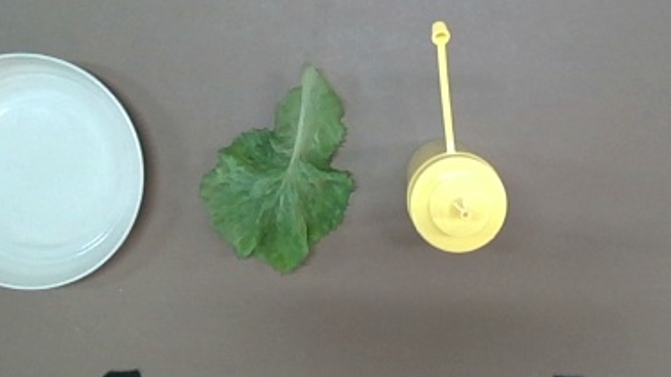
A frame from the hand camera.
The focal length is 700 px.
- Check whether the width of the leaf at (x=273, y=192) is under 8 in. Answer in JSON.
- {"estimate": true}
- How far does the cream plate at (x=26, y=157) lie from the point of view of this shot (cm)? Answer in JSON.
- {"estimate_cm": 59.3}
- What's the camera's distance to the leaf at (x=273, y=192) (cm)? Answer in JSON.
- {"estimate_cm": 58.1}
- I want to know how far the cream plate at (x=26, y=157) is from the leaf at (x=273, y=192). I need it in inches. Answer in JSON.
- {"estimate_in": 8.6}
